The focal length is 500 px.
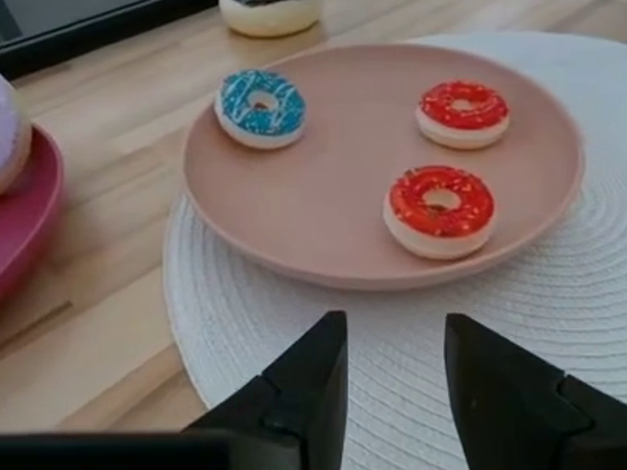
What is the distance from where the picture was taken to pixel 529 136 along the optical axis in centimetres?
25.9

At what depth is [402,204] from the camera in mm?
216

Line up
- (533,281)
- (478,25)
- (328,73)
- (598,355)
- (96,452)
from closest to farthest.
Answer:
(96,452)
(598,355)
(533,281)
(328,73)
(478,25)

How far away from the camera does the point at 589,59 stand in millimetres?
341

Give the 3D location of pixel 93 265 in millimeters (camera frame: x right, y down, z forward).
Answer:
(-104, 15, 244)

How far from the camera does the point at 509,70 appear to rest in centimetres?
28.3

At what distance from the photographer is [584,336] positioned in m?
0.19

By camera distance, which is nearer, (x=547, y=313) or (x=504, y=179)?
(x=547, y=313)

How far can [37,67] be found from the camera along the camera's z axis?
0.39 meters

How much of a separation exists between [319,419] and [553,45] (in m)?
0.38

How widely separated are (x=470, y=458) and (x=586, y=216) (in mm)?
189

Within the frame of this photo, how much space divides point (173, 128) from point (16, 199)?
0.10m

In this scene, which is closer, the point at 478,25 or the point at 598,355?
the point at 598,355

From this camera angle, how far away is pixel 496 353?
0.263 ft

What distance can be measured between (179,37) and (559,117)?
30.2cm

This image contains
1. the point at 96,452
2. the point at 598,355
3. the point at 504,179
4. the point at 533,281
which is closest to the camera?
the point at 96,452

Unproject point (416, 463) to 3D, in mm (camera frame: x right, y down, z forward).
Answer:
(35, 76, 162)

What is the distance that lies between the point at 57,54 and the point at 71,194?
0.576 feet

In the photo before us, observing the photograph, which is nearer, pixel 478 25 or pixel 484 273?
pixel 484 273

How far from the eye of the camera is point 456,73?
0.983 feet

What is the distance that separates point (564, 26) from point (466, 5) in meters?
0.09

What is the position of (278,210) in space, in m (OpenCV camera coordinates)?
(-0.016, -0.012, 0.243)

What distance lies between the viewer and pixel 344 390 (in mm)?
98
